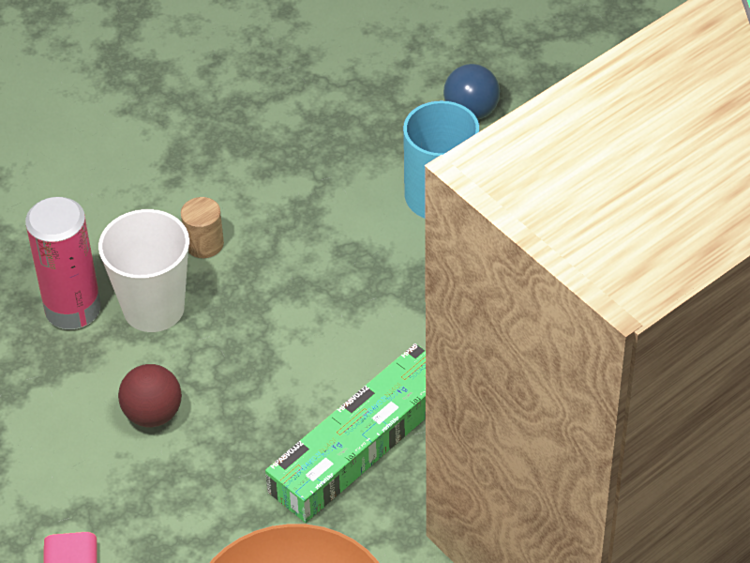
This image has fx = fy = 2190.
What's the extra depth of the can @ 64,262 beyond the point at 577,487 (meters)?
0.4 m
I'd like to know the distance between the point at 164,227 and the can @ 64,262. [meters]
0.1 m
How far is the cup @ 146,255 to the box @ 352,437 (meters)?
0.3 m
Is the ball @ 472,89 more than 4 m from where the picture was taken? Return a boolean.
false
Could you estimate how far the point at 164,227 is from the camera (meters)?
2.0 m
